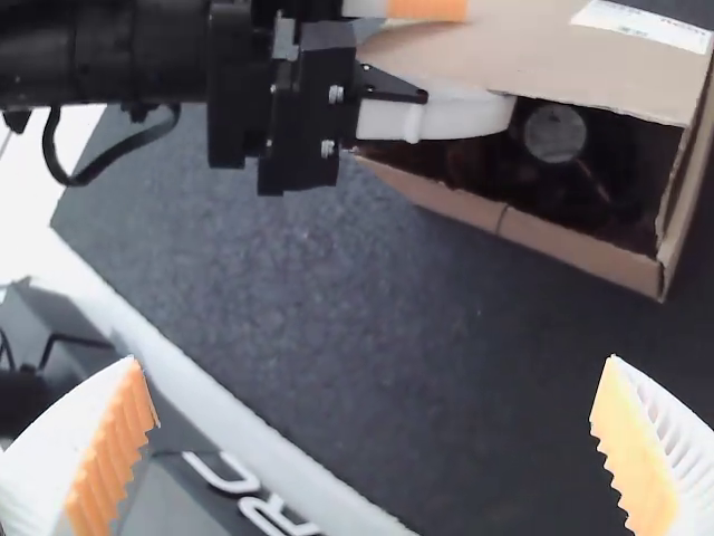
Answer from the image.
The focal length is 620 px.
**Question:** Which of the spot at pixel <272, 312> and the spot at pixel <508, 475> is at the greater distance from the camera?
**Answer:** The spot at pixel <272, 312>, by depth.

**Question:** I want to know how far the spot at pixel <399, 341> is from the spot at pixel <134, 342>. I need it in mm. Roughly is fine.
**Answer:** Close to 241 millimetres.

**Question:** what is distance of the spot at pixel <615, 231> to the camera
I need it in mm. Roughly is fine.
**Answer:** The camera is 325 millimetres from the spot at pixel <615, 231>.

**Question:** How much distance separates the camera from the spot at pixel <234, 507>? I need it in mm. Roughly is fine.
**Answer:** 349 millimetres from the camera.

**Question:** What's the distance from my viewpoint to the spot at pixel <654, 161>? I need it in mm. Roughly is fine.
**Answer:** 325 millimetres from the camera.

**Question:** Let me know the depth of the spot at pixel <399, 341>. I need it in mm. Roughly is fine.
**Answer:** I'd estimate 377 millimetres.

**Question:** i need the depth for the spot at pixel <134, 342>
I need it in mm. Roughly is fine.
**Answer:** Somewhere near 484 millimetres.

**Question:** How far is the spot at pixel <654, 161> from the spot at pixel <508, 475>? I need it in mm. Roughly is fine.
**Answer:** approx 204 millimetres

